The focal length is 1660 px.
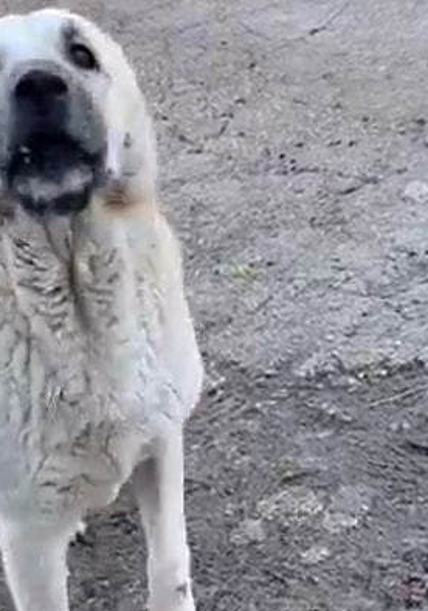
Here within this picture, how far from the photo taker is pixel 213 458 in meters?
3.27

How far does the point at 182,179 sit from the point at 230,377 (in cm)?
104

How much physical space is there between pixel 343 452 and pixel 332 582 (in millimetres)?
389

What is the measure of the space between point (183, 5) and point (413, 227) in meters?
1.86

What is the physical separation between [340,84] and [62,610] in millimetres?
2714

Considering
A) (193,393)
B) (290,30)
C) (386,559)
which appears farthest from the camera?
(290,30)

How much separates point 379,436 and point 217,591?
53 cm

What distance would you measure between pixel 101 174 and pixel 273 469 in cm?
126

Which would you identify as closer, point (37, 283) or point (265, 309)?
point (37, 283)

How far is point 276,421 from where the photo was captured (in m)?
3.37

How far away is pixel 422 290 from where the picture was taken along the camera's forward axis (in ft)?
12.3

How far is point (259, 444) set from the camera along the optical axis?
3296 millimetres

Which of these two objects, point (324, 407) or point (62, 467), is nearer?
point (62, 467)

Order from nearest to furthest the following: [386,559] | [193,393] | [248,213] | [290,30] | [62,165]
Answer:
1. [62,165]
2. [193,393]
3. [386,559]
4. [248,213]
5. [290,30]

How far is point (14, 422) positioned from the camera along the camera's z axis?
7.45ft

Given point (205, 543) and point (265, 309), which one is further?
point (265, 309)

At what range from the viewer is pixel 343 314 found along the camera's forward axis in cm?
371

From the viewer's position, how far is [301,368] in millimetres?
3535

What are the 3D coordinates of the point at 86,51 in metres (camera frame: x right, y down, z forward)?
(-0.16, -0.31, 2.03)

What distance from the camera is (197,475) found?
10.6ft

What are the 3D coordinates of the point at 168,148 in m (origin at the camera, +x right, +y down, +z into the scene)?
(-0.13, -0.43, 4.63)

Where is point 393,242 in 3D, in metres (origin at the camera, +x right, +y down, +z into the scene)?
(0.43, -0.15, 3.99)

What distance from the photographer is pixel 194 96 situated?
4.92 meters
